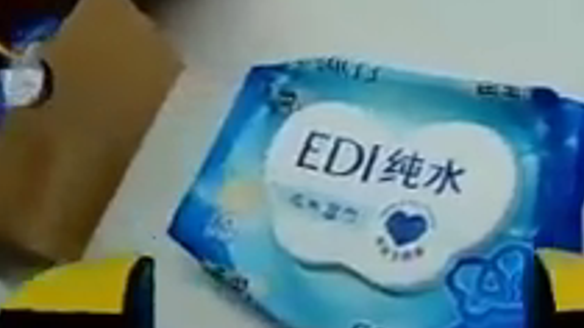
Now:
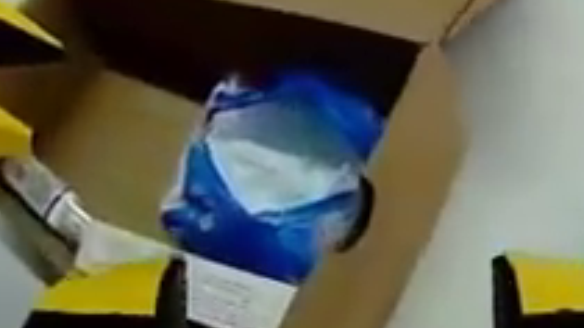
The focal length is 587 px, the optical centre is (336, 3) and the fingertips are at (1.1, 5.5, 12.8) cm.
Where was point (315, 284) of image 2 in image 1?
[5, 136]
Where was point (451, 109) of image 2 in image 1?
[160, 34]
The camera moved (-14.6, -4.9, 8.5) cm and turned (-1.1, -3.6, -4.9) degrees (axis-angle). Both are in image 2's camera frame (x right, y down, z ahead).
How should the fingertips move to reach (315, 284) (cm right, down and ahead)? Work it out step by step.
In image 1: (5, 136)
Lens distortion: too large to triangulate
Estimated depth ≈ 18.0 cm
Right of the camera ≈ -0.7 cm
Down from the camera ≈ 9.4 cm
Offset = (right, down, depth) − fingertips = (-0.7, 9.4, 18.0) − (1.1, 5.5, 12.8) = (-1.8, 3.9, 5.2) cm
Is that point where the fingertips would close? no
